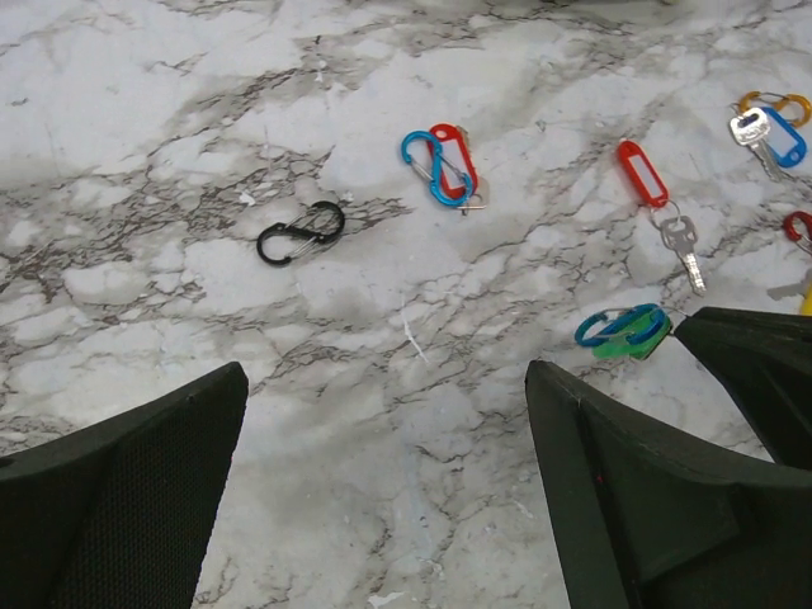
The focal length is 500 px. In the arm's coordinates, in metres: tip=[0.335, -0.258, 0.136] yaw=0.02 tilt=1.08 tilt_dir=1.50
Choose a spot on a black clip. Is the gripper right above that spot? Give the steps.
Black clip: pixel (277, 229)
Going straight down, the gripper lands at: (357, 390)
Offset right in the image ≈ -0.045 m
Offset up in the image ≈ 0.085 m
Image right, in the arm's axes = (cos(yaw), sin(yaw)) = (cos(0.02), sin(0.02)) = (1.000, 0.020)
Image up, in the arm's axes = (-sin(yaw), cos(yaw)) = (-0.020, 1.000)
Move = offset right × image right + offset up × image up = -0.045 × (1.000, 0.020) + 0.085 × (-0.020, 1.000) = (-0.047, 0.084) m
Goal = tip + move = (0.335, -0.258) + (-0.047, 0.084) = (0.288, -0.174) m
Length of the move = √((-0.047)² + 0.084²) = 0.096 m
Lined up (within 0.02 m)? 0.096 ≥ 0.02, so no
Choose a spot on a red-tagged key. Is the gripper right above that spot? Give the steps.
Red-tagged key: pixel (650, 187)
Going straight down, the gripper lands at: (357, 390)
Offset right in the image ≈ 0.184 m
Offset up in the image ≈ 0.127 m
Image right, in the arm's axes = (cos(yaw), sin(yaw)) = (cos(0.02), sin(0.02)) = (1.000, 0.020)
Image up, in the arm's axes = (-sin(yaw), cos(yaw)) = (-0.020, 1.000)
Move = offset right × image right + offset up × image up = 0.184 × (1.000, 0.020) + 0.127 × (-0.020, 1.000) = (0.181, 0.131) m
Goal = tip + move = (0.335, -0.258) + (0.181, 0.131) = (0.516, -0.127) m
Length of the move = √(0.181² + 0.131²) = 0.223 m
Lined up (within 0.02 m)? 0.223 ≥ 0.02, so no
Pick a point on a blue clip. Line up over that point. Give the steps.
Blue clip: pixel (435, 178)
Going straight down, the gripper lands at: (357, 390)
Offset right in the image ≈ 0.042 m
Offset up in the image ≈ 0.120 m
Image right, in the arm's axes = (cos(yaw), sin(yaw)) = (cos(0.02), sin(0.02)) = (1.000, 0.020)
Image up, in the arm's axes = (-sin(yaw), cos(yaw)) = (-0.020, 1.000)
Move = offset right × image right + offset up × image up = 0.042 × (1.000, 0.020) + 0.120 × (-0.020, 1.000) = (0.040, 0.121) m
Goal = tip + move = (0.335, -0.258) + (0.040, 0.121) = (0.375, -0.137) m
Length of the move = √(0.040² + 0.121²) = 0.127 m
Lined up already (within 0.02 m)? 0.127 ≥ 0.02, so no
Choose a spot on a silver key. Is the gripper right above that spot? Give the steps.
Silver key: pixel (678, 231)
Going straight down, the gripper lands at: (357, 390)
Offset right in the image ≈ 0.202 m
Offset up in the image ≈ 0.100 m
Image right, in the arm's axes = (cos(yaw), sin(yaw)) = (cos(0.02), sin(0.02)) = (1.000, 0.020)
Image up, in the arm's axes = (-sin(yaw), cos(yaw)) = (-0.020, 1.000)
Move = offset right × image right + offset up × image up = 0.202 × (1.000, 0.020) + 0.100 × (-0.020, 1.000) = (0.200, 0.104) m
Goal = tip + move = (0.335, -0.258) + (0.200, 0.104) = (0.535, -0.154) m
Length of the move = √(0.200² + 0.104²) = 0.225 m
Lined up (within 0.02 m)? 0.225 ≥ 0.02, so no
